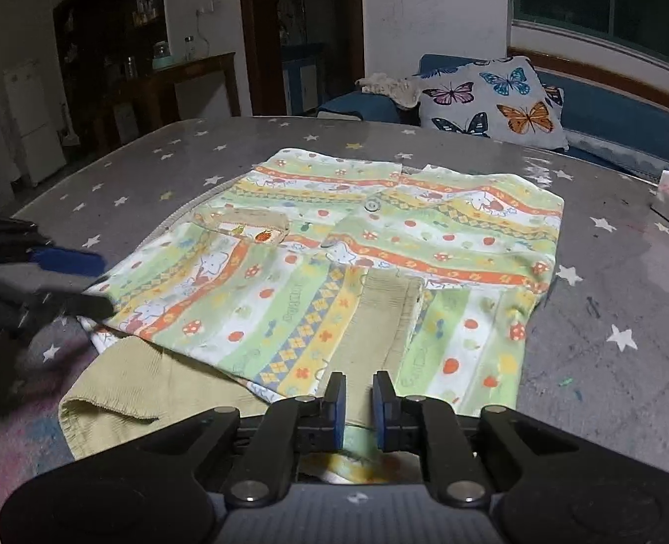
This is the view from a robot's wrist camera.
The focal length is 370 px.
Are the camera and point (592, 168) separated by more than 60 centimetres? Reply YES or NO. NO
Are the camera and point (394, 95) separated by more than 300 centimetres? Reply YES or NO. NO
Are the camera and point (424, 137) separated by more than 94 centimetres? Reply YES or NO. NO
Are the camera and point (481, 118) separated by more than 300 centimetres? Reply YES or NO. NO
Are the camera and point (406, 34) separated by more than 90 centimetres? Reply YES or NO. YES
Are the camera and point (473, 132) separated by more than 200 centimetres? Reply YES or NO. NO
